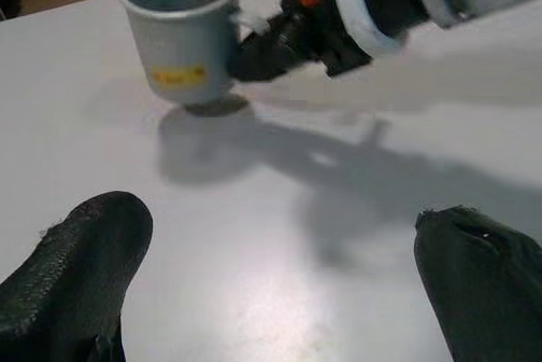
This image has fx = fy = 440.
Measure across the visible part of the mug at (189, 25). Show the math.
Physical size ≈ 7.6 cm
Endpoints: (136, 44), (239, 8)
Apparent size = √((239 - 136)² + (44 - 8)²) = 109 px
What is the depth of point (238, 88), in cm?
35.6
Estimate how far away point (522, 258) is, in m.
0.070
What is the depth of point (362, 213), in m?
0.254
